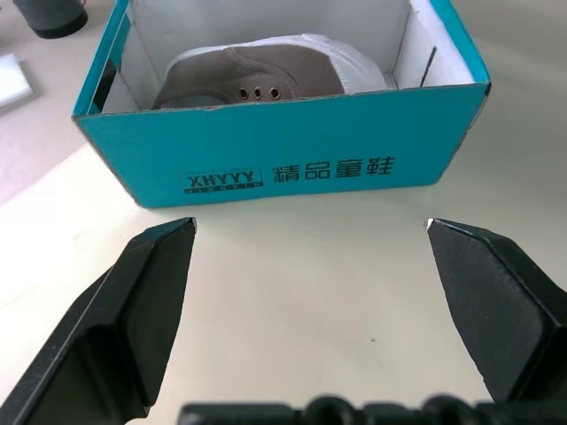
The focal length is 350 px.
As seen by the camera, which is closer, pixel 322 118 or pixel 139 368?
pixel 139 368

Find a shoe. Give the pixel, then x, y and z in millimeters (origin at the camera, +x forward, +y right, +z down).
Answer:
(265, 70), at (229, -12, -94)

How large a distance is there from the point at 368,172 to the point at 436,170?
0.044 m

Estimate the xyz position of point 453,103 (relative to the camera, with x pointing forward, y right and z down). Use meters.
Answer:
(0.174, 0.085, -0.056)

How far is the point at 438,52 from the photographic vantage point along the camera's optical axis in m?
0.213

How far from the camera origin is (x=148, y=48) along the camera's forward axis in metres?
0.260

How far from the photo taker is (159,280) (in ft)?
0.244

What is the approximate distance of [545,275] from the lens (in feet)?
0.220

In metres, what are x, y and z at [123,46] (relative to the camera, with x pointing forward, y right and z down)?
(0.222, -0.102, -0.108)

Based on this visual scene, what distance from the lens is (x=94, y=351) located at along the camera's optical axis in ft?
0.193

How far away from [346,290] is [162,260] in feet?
0.473

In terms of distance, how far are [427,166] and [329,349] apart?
4.89 inches

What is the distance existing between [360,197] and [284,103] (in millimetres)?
96

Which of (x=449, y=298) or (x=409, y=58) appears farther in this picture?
(x=409, y=58)

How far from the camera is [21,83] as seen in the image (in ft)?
1.129

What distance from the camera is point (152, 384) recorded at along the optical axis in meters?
0.070

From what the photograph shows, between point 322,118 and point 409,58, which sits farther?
point 409,58

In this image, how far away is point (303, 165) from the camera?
20.8 cm
